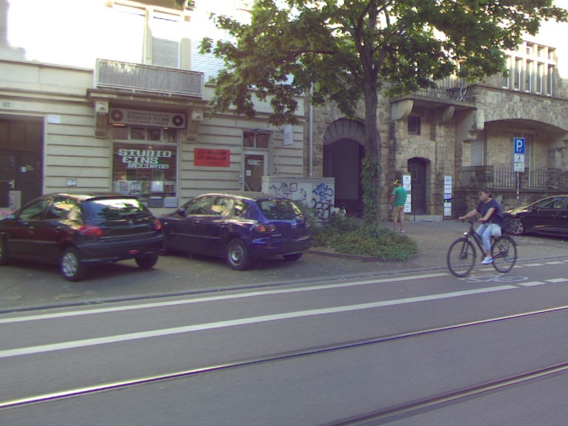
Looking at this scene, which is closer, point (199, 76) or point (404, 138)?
point (199, 76)

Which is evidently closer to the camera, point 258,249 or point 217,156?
point 258,249

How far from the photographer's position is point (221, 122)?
1725cm

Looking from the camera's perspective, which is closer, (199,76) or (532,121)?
(199,76)

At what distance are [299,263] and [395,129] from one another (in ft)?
37.1

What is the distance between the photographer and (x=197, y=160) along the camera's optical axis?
55.8 feet

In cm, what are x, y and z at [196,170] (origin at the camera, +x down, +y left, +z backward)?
(-142, 291, -1705)

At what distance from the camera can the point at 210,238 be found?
402 inches

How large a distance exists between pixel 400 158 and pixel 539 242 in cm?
754

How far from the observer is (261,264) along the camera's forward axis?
988 cm

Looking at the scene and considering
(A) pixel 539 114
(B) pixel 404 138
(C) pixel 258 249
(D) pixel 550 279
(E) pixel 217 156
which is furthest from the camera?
(A) pixel 539 114

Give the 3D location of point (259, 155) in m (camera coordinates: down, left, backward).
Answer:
(-2.48, 1.02, -21.83)

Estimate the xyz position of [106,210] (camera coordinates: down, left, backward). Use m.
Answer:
(-0.06, 3.03, -8.99)

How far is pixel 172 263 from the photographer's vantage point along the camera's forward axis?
10.0 metres

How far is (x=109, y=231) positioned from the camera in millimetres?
8821

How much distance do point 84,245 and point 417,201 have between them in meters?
15.2

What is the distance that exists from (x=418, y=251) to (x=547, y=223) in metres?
6.42

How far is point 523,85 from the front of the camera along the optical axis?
21639 millimetres

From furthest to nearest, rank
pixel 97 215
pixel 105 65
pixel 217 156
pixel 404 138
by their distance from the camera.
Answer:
pixel 404 138
pixel 217 156
pixel 105 65
pixel 97 215

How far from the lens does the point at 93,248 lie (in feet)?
28.5

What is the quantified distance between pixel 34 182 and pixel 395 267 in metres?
12.3

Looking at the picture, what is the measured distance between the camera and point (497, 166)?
22.5 metres

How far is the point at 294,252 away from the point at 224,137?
303 inches
